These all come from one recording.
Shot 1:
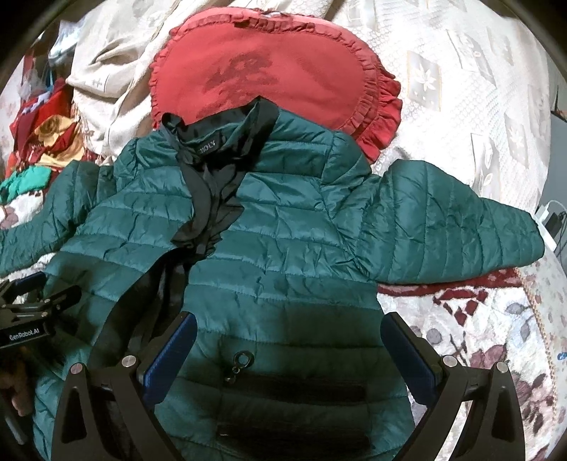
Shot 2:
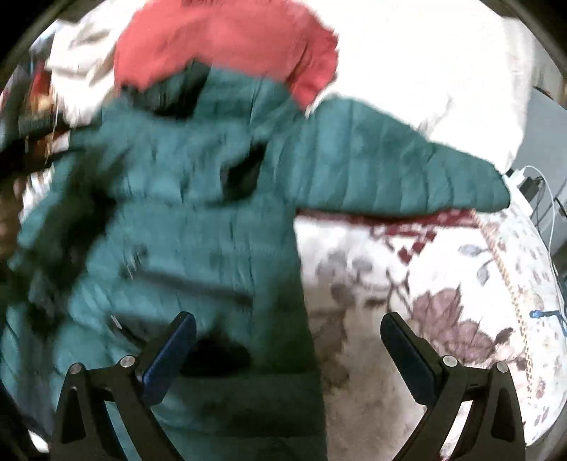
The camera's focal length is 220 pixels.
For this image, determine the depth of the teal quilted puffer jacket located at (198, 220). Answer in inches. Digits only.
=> 7.9
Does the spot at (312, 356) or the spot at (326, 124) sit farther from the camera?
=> spot at (326, 124)
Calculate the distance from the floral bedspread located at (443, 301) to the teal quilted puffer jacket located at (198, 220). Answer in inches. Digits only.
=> 11.8
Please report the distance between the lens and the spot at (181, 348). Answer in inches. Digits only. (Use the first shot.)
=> 3.3
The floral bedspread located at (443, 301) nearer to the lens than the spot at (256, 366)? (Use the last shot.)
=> No
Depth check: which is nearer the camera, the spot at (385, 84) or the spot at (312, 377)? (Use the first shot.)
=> spot at (312, 377)
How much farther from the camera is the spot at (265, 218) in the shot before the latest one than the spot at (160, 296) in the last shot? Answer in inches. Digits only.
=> 5.5
